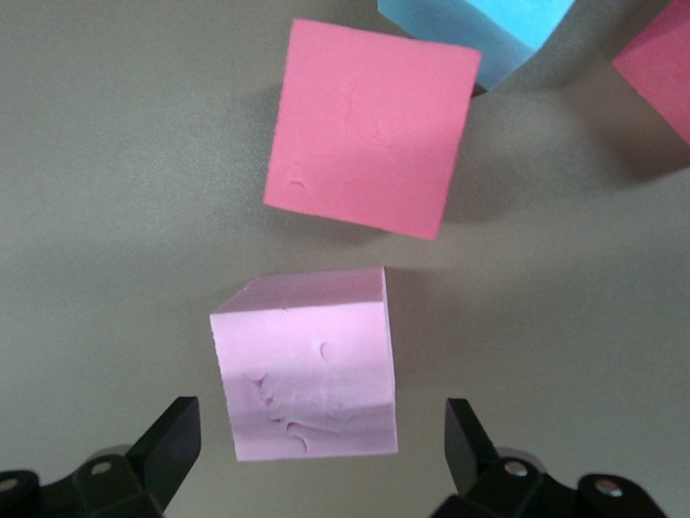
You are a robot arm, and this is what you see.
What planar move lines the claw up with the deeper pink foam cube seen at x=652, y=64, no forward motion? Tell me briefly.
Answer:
12.6 centimeters right and 13.8 centimeters up.
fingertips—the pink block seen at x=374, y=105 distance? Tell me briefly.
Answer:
My estimate: 11.8 centimeters.
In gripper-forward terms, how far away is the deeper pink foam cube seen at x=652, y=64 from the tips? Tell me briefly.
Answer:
0.5 centimeters forward.
